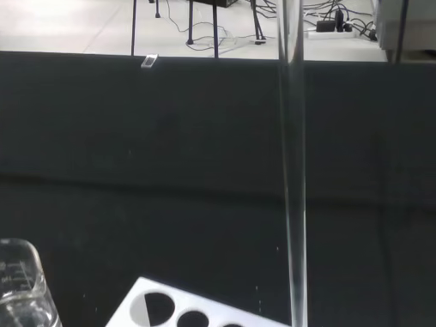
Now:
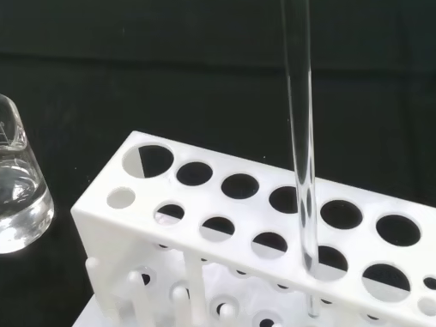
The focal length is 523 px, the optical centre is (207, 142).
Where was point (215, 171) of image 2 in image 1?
[211, 321]
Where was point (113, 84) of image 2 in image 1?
[120, 208]
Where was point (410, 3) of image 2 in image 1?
[388, 131]
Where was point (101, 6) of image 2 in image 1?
[111, 127]
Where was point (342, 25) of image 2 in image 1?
[327, 151]
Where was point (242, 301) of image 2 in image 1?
out of view
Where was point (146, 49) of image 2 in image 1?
[150, 172]
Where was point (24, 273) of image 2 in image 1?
out of view
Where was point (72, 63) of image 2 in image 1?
[83, 185]
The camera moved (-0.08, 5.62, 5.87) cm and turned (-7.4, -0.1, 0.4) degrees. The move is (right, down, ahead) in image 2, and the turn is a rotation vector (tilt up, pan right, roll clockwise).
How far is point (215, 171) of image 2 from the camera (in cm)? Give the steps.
Match in image 1: (211, 321)
Lens distortion: small
Without the rotation = (211, 321) rotated by (7.4, 0.1, -0.4) degrees = (213, 248)
Disparity in y = 248 - 171 = 77 px
Pixels from centre = 248 - 142 = 106 px
Depth = (focal length · move down - pixels from centre · move ahead) / disparity = (523 · 5.62 - 106 · 5.87) / 77 = (2939.26 - 622.22) / 77 = 2317.04 / 77 = 30.1 cm
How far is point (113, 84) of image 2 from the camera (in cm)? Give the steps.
Match in image 1: (120, 208)
Lens distortion: small
Without the rotation = (120, 208) rotated by (7.4, 0.1, -0.4) degrees = (122, 141)
Disparity in y = 141 - 84 = 57 px
Pixels from centre = 141 - 142 = -1 px
Depth = (focal length · move down - pixels from centre · move ahead) / disparity = (523 · 5.62 - (-1) · 5.87) / 57 = (2939.26 - (-5.87)) / 57 = 2945.13 / 57 = 51.7 cm
